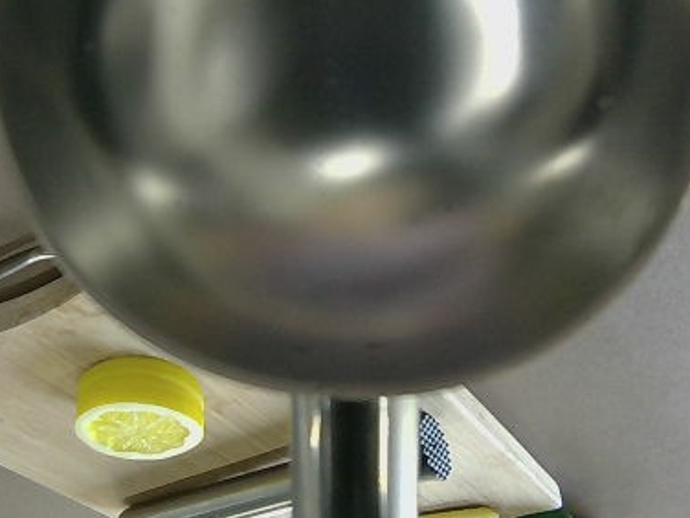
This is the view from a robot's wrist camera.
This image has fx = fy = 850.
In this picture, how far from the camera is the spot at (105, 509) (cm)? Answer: 50.5 cm from the camera.
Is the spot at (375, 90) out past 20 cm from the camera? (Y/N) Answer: N
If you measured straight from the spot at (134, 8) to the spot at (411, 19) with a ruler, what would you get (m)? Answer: Roughly 0.033 m in a straight line.
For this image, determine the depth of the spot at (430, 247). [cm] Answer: Looks like 10.7 cm.
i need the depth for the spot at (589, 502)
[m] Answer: Somewhere near 0.566 m.
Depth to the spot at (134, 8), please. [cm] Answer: The spot at (134, 8) sits about 9.8 cm away.
